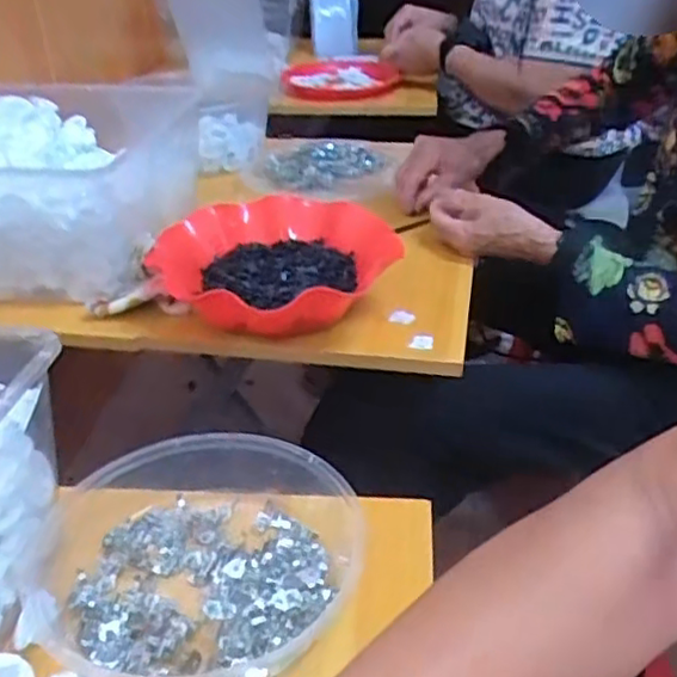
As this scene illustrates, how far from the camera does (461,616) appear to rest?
0.896ft

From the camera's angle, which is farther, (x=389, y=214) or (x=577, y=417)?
(x=389, y=214)

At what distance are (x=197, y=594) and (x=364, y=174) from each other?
0.704 meters

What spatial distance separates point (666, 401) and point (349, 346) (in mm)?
305

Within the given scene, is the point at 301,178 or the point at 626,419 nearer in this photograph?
the point at 626,419

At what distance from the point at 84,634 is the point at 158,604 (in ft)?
0.138

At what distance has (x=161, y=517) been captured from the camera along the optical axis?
50.5cm

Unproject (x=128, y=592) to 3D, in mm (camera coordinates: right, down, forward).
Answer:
(-124, 150, 448)

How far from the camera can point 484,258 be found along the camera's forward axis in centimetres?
79.8

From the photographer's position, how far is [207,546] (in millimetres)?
483

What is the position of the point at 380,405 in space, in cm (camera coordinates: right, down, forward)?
(4.2, 6.8, 76.5)

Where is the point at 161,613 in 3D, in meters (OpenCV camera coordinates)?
(-0.101, 0.158, 0.436)

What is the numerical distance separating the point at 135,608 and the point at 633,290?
526mm

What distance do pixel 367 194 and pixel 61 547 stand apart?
669 millimetres

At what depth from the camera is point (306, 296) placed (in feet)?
2.045

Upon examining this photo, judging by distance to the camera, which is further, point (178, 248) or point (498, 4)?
point (498, 4)

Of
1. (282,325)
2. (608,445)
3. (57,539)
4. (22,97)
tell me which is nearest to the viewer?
(57,539)

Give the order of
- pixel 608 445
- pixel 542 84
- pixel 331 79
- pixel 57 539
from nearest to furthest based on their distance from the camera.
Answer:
1. pixel 57 539
2. pixel 608 445
3. pixel 542 84
4. pixel 331 79

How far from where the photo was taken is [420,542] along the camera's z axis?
0.488 metres

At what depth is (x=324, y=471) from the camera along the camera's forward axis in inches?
19.28

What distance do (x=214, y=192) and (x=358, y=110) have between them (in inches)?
17.61

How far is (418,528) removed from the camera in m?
0.499

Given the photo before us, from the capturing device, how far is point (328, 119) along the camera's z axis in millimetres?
1415
